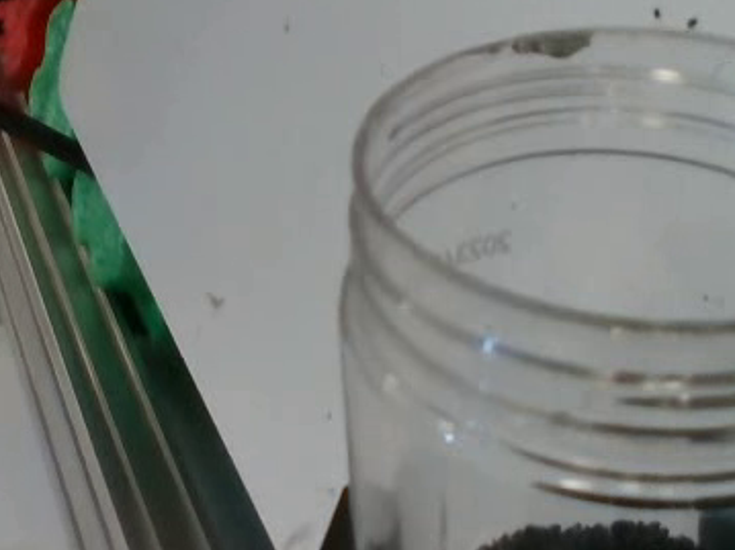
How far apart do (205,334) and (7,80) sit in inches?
21.90

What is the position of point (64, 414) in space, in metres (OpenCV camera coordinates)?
(-0.181, 0.083, 0.732)

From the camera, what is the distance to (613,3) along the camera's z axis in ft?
1.173

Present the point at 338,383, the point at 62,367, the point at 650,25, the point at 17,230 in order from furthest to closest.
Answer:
the point at 17,230
the point at 62,367
the point at 338,383
the point at 650,25

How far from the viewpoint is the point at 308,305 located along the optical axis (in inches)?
18.91

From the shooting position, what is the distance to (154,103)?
24.87 inches

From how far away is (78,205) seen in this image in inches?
33.61

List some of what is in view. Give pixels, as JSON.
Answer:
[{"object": "jar", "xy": [643, 409]}]

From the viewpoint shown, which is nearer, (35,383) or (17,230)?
(35,383)

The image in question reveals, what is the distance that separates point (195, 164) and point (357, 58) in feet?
0.449

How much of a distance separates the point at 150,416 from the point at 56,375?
0.068 meters

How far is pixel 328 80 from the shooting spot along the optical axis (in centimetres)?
48.6

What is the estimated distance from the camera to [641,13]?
0.348 meters

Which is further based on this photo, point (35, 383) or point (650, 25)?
point (35, 383)

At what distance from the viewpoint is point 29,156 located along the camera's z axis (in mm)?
946

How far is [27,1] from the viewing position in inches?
38.76

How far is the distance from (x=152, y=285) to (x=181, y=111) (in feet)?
0.283

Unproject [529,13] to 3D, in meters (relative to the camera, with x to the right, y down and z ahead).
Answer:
(0.050, -0.081, 0.388)
